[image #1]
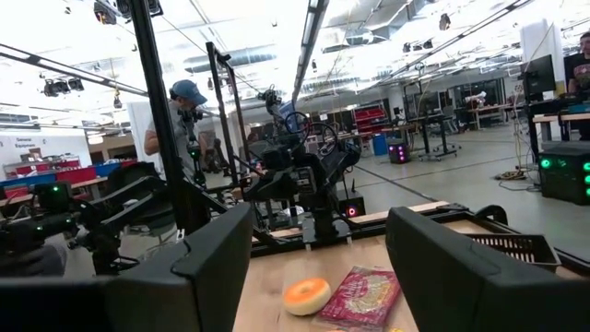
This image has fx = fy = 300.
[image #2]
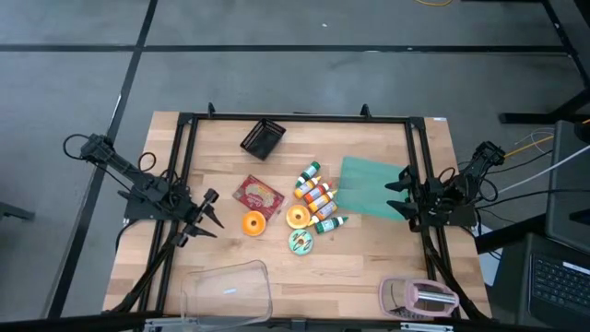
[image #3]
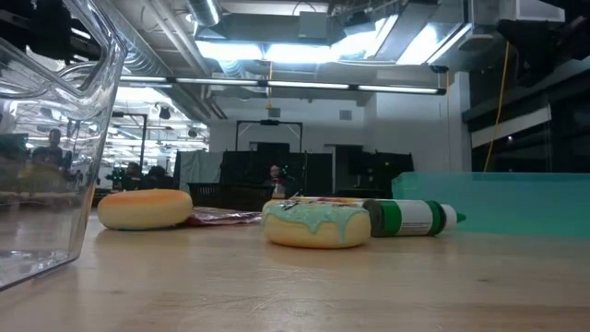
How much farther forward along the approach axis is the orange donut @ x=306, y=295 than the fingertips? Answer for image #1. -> 29.1 cm.
